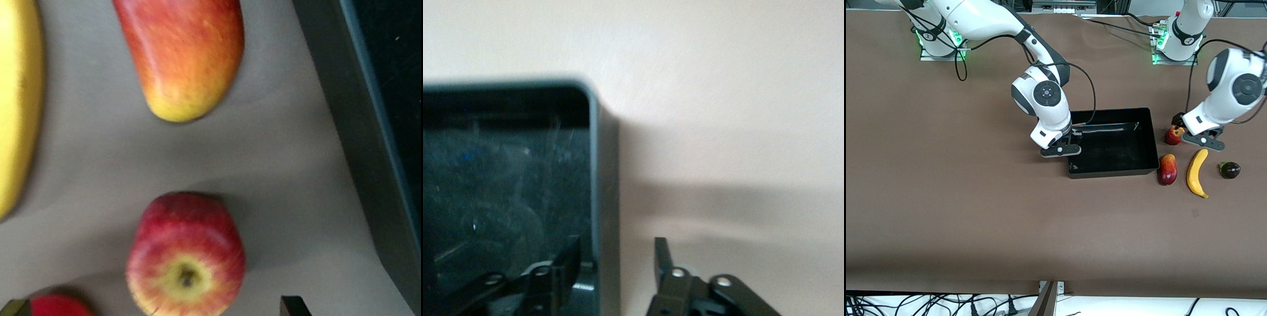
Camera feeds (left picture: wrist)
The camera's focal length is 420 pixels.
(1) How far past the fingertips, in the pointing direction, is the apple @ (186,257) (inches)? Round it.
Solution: About 2 in.
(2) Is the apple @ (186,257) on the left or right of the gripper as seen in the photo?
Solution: Right.
